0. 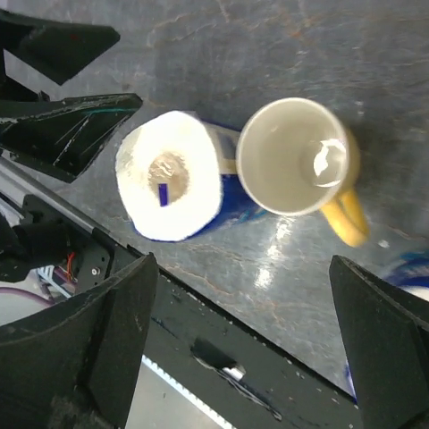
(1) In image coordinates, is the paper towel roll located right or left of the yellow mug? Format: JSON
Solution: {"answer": "left"}
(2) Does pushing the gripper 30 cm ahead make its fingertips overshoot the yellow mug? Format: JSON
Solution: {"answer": true}
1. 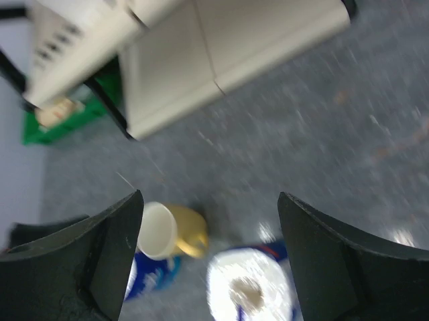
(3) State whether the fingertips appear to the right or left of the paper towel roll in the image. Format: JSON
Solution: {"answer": "left"}
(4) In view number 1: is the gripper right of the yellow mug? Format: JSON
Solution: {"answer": true}
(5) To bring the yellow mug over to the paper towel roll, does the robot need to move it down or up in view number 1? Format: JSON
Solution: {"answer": "down"}
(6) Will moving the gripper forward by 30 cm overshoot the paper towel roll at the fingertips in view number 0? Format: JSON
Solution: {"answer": true}
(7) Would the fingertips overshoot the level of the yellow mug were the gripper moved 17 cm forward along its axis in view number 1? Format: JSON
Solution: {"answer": true}
